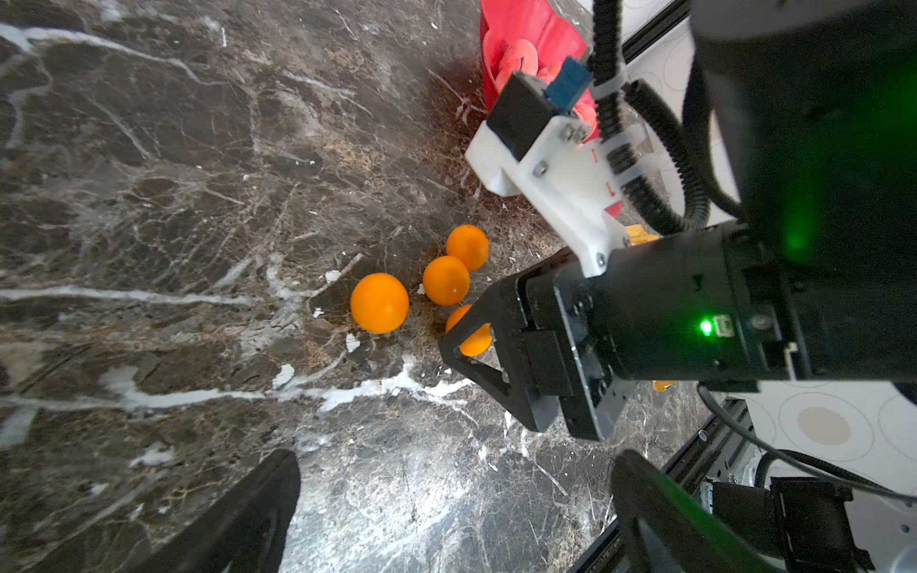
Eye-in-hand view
### To lose sight of the marble as quickly as possible by panning, which way should the camera go, left or right?
Right

### Scanning upward from the bottom edge of the image, which of the marble or the small orange fruit at (380, 295) do you hit last?
The marble

### Of two statements, 'the marble is left of the centre' and 'the marble is right of the centre', which is true, the first or the second?
The first

### Cropping in from just one edge, from which edge, bottom or top, would the small orange fruit at (380, 295) survive longer than the marble?
Top

